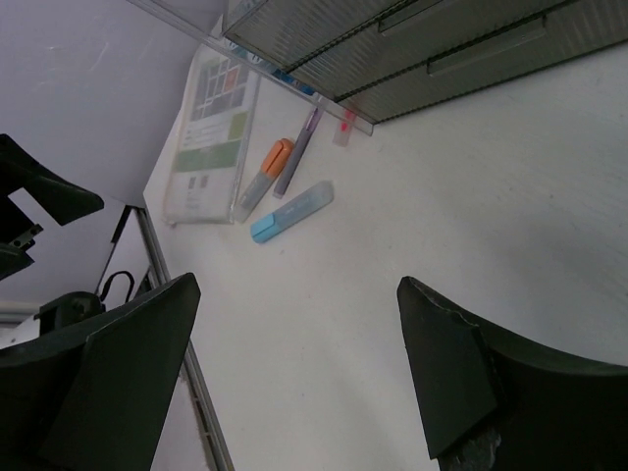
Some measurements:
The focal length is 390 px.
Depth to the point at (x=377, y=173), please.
As far as I can tell, the point at (x=377, y=173) is 0.34 metres from the camera.
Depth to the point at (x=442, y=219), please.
As far as I can tell, the point at (x=442, y=219) is 0.28 metres from the camera.
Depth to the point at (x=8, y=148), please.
As far as I can tell, the point at (x=8, y=148) is 0.36 metres from the camera.
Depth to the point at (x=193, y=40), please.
As far as I can tell, the point at (x=193, y=40) is 0.69 metres from the camera.
